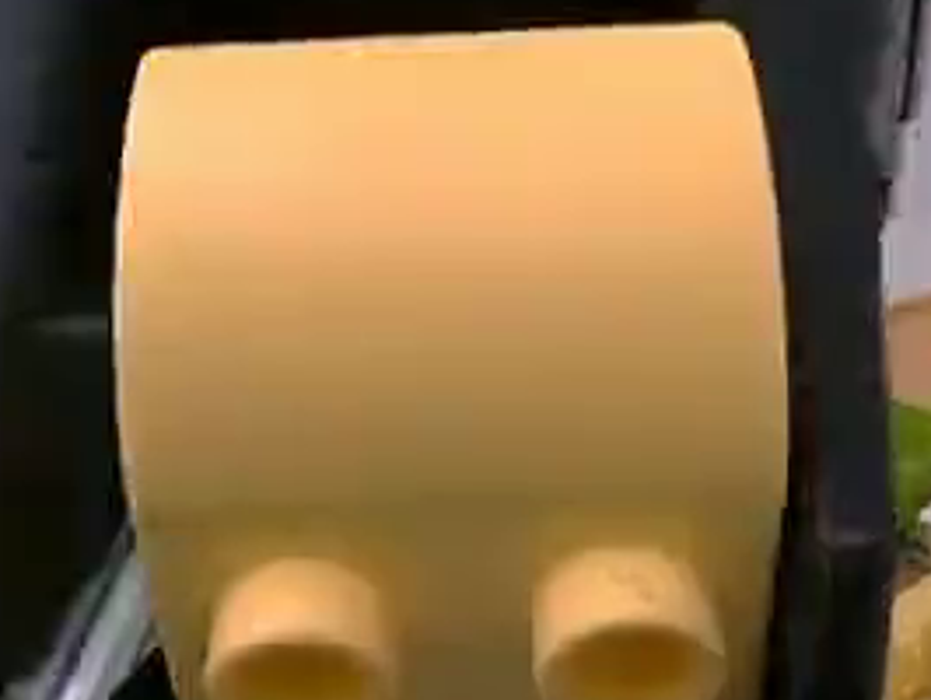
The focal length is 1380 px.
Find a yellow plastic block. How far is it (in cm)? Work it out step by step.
Pixel: (453, 285)
Endpoints: (130, 493), (780, 463)
Apparent size = √((780 - 130)² + (493 - 463)²) = 651 px
Physical size ≈ 3.1 cm
Depth = focal length · physical size / apparent size = 1380 · 3.1 / 651 = 6.6 cm
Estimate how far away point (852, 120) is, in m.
0.082
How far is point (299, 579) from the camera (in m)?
0.065
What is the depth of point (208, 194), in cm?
6.6
